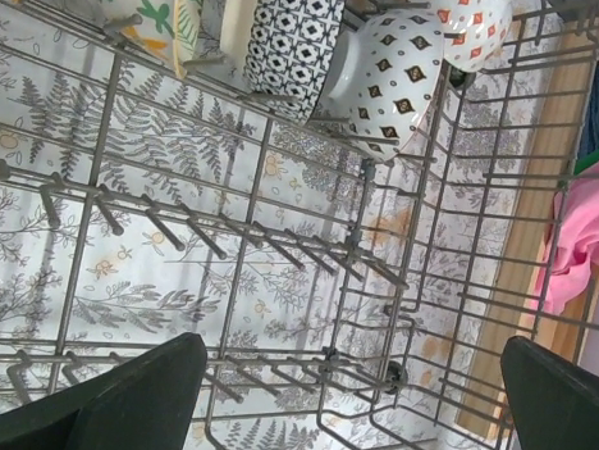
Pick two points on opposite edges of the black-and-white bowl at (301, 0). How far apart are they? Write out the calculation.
Real size ≈ 4.7 cm
Edge pixels: (252, 28), (334, 44)
Apparent size = sqrt((334 - 252)^2 + (44 - 28)^2) = 84 px
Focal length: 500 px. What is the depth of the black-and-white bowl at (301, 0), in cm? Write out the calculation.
Distance from the camera = focal length * real size / apparent size = 500 * 4.7 / 84 = 28.0 cm
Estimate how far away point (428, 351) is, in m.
0.605
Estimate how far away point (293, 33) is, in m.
0.269
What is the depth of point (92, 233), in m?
0.335
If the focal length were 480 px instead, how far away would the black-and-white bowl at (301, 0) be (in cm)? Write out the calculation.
Distance from the camera = focal length * real size / apparent size = 480 * 4.7 / 84 = 26.9 cm
